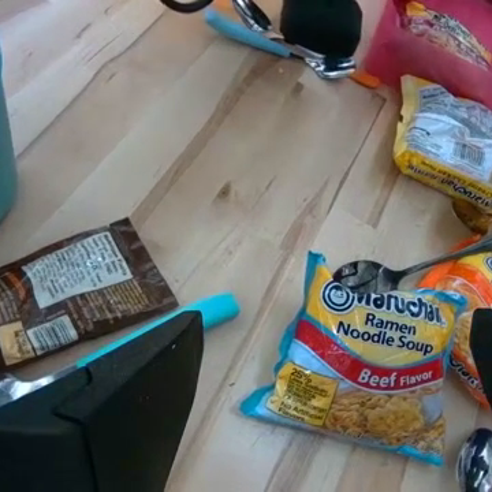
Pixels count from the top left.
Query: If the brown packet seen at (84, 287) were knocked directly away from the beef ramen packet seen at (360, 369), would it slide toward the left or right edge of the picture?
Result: left
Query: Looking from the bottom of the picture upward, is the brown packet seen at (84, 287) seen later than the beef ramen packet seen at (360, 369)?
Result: yes
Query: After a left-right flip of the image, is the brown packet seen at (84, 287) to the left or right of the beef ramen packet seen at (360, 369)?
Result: right
